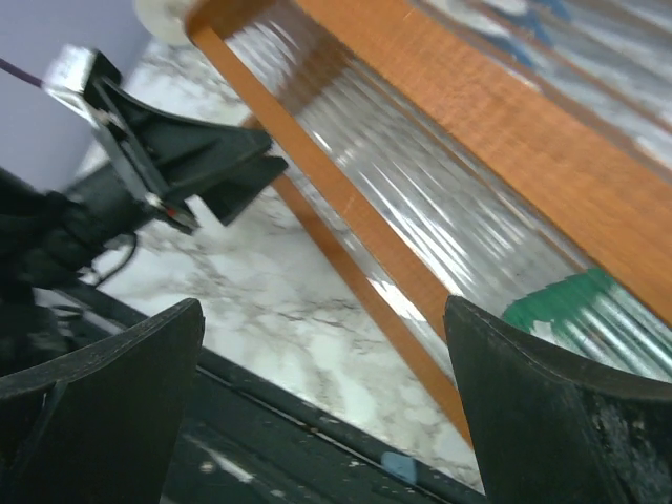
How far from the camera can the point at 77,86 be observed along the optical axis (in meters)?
0.282

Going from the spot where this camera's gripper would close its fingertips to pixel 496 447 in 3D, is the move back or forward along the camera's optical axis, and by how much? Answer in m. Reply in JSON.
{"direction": "back", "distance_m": 0.049}

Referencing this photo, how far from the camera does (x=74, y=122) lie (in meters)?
0.650

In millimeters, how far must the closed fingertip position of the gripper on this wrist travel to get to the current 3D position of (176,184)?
172

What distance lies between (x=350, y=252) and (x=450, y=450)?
196mm

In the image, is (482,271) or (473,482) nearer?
(473,482)

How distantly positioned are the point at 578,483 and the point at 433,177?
0.372 meters

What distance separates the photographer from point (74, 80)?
285 millimetres

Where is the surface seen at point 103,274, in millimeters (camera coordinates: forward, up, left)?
(547, -27, 315)

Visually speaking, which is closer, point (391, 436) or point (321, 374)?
point (391, 436)

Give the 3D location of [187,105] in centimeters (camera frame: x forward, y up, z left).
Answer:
(58.6, 21.3, 21.7)

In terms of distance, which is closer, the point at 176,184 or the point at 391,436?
the point at 176,184

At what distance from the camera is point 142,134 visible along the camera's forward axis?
0.286 metres

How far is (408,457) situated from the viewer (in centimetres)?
35.8

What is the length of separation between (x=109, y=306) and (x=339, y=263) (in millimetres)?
329

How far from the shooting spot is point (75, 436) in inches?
3.06

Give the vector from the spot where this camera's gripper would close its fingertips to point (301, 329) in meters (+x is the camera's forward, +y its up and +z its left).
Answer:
(0.273, -0.057, 0.032)

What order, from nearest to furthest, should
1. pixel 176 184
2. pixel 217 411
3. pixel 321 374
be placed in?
pixel 176 184 < pixel 321 374 < pixel 217 411

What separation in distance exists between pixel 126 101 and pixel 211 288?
244 millimetres

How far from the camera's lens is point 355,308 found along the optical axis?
0.408 m

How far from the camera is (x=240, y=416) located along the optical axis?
42.0cm

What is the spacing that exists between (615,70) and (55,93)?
0.478m

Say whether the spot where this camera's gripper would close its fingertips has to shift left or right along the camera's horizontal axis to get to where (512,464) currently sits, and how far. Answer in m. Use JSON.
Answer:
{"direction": "right", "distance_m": 0.045}

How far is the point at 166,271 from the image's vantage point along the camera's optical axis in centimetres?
51.0

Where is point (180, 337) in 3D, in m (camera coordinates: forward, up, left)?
(0.127, -0.026, 0.049)

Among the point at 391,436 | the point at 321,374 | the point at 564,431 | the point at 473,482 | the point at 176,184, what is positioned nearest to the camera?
the point at 564,431

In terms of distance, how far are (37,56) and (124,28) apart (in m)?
0.150
